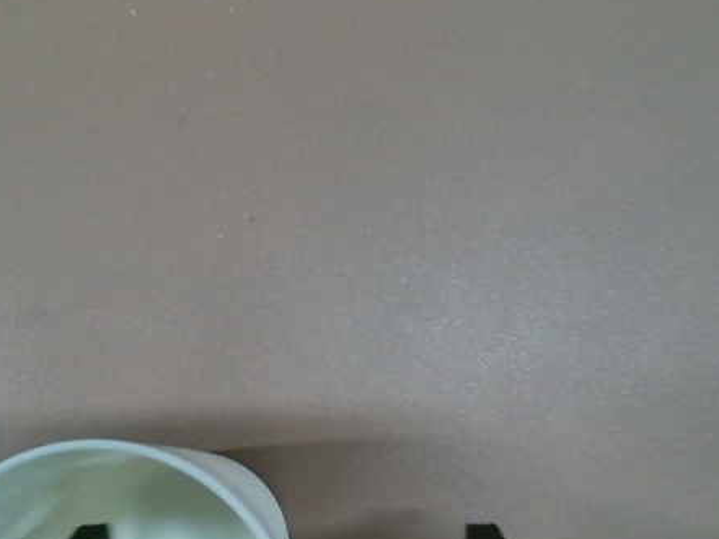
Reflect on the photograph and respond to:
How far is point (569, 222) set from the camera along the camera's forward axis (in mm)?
204

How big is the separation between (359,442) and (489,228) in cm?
7.8

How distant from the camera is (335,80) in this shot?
21.3 cm

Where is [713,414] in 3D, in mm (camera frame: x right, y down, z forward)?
(107, 44, 193)

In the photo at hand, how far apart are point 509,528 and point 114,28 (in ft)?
0.681

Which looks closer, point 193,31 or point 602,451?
point 602,451

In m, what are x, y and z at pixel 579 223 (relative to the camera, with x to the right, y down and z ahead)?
(0.069, -0.014, 0.204)

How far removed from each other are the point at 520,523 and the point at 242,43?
0.584 feet

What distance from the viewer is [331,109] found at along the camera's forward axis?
0.211 meters

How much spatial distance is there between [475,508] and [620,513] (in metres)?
0.043

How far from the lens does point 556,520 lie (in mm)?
186

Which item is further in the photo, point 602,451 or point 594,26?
point 594,26

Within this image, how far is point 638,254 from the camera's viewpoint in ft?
0.663

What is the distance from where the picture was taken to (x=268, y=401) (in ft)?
0.631

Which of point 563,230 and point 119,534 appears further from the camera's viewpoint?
point 563,230

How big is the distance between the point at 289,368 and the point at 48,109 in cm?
12.0

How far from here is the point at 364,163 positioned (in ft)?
0.680

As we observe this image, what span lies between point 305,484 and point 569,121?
143 millimetres

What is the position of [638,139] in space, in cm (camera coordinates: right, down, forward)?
(8.9, -4.2, 21.0)

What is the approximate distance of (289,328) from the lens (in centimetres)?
19.7

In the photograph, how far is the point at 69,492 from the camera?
15.9 cm
